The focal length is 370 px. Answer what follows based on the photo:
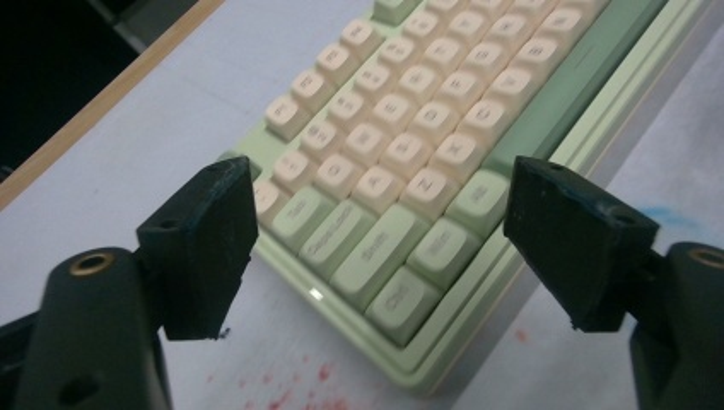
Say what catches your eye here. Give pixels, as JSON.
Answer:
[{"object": "corner keys", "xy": [403, 306]}]

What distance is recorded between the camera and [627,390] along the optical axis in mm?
160

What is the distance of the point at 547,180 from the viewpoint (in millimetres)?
95

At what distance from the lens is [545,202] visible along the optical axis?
0.095 m

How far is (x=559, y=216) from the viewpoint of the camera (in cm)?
9.0

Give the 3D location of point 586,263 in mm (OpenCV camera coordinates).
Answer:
(50, 13, 82)

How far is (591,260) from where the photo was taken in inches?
3.15

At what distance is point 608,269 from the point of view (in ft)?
0.249

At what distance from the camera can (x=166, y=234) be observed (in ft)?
0.234

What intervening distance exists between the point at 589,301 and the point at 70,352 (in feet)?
0.314

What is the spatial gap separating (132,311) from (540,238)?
0.306 ft

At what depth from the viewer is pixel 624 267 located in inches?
2.98

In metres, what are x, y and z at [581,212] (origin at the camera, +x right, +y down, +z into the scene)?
(0.049, 0.002, 0.083)
